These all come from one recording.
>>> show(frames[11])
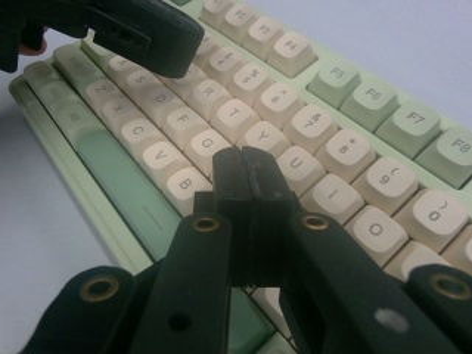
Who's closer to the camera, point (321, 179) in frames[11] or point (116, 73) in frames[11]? point (321, 179) in frames[11]
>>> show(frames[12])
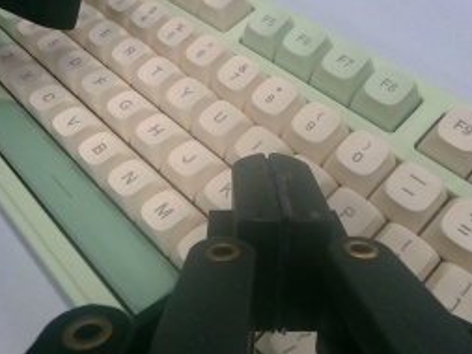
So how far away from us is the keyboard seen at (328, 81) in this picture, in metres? ~0.149 m
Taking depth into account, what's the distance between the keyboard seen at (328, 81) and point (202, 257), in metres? ~0.101 m
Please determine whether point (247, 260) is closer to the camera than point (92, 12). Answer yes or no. yes
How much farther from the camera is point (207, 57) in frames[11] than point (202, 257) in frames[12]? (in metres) 0.095 m
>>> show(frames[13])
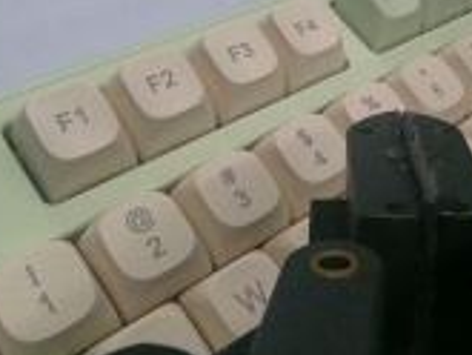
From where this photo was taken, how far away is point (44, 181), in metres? ~0.121 m
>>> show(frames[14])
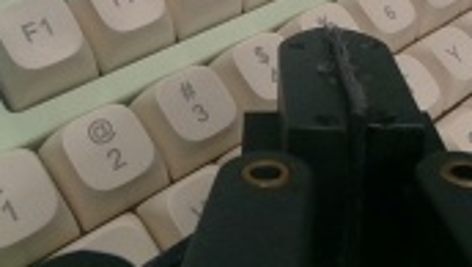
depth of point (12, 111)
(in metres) ~0.116 m
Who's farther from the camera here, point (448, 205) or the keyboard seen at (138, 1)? the keyboard seen at (138, 1)
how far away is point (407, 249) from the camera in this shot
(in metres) ~0.076 m
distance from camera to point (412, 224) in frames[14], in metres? ~0.072 m
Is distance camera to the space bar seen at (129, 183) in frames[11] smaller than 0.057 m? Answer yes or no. no
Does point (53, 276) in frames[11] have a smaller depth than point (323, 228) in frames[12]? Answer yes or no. no
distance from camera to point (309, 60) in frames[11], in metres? ~0.160 m
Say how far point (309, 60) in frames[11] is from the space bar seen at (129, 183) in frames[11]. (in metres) ~0.105 m
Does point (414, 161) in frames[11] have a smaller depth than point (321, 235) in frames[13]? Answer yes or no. no
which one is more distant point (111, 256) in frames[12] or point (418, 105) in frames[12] point (418, 105) in frames[12]
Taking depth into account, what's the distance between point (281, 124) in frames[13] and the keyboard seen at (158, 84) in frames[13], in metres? ~0.028 m
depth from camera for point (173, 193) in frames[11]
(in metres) ~0.127 m
